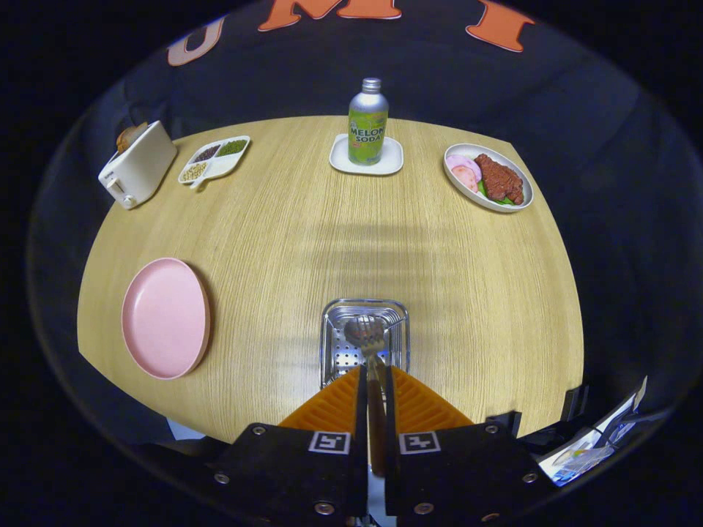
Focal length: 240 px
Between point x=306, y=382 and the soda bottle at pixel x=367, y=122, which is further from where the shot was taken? The soda bottle at pixel x=367, y=122
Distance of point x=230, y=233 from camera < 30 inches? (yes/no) Yes
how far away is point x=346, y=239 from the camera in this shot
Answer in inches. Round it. 14 inches
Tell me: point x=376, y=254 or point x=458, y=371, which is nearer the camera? Point x=458, y=371
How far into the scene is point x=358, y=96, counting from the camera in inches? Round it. 11 inches
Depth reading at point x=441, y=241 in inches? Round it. 13 inches
